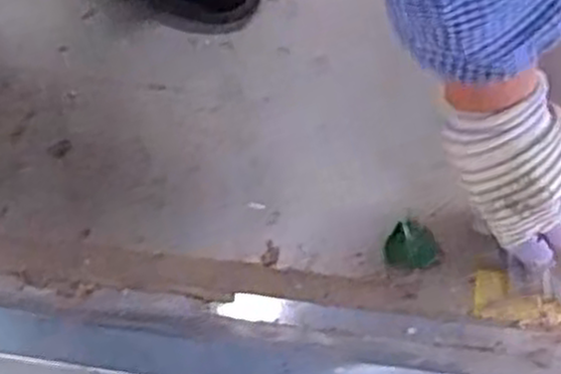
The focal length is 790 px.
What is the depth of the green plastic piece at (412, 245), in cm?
56.4
